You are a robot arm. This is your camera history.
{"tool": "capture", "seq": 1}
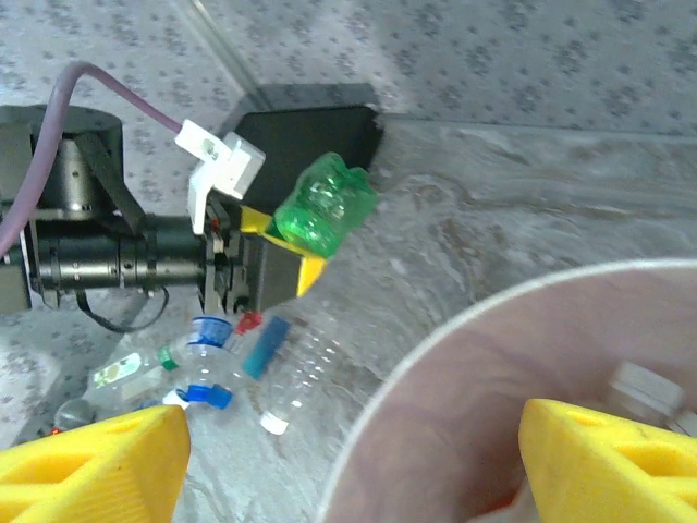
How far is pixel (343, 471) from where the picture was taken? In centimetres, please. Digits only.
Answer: 18.0
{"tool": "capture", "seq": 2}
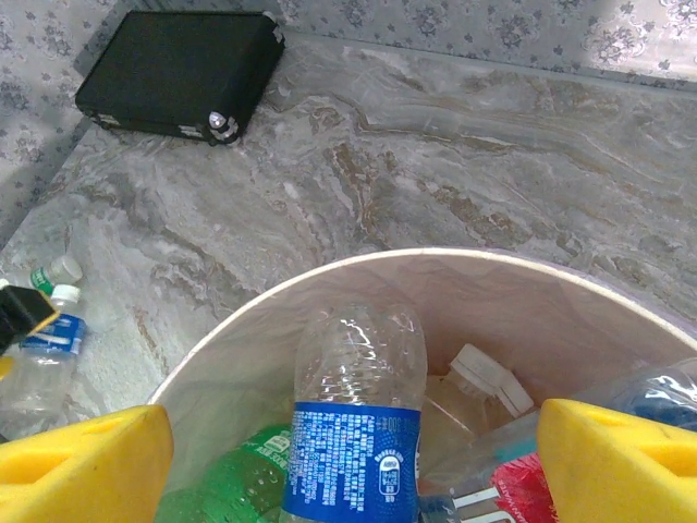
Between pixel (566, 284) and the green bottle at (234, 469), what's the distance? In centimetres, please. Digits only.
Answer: 17.1
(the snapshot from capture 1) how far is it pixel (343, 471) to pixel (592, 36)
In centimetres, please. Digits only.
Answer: 53.3
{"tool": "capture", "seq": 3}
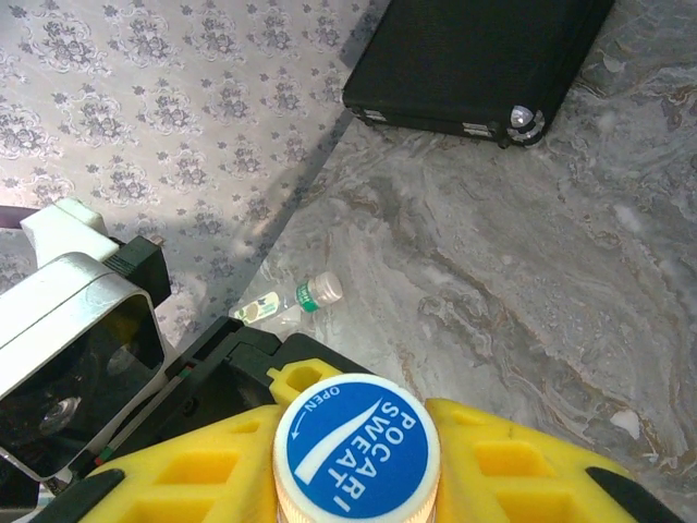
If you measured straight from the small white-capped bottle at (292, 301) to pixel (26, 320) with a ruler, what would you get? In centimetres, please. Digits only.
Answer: 48.4
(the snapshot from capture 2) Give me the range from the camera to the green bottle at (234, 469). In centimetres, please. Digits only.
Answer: 20.5
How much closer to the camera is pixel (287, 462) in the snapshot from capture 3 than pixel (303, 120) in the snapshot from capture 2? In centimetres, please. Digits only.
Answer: 54.7
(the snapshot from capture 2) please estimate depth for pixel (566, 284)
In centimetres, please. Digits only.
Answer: 15.6
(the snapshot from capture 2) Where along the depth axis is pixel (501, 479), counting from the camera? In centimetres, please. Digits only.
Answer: 14.5
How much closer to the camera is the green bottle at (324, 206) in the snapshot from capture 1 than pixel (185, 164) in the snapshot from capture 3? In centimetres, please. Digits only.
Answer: 27.5
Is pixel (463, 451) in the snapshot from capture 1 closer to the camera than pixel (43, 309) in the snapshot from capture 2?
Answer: yes
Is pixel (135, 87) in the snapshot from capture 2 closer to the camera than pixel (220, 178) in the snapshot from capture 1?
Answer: no
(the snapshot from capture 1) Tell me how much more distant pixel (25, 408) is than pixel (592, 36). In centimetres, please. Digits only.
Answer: 21.9
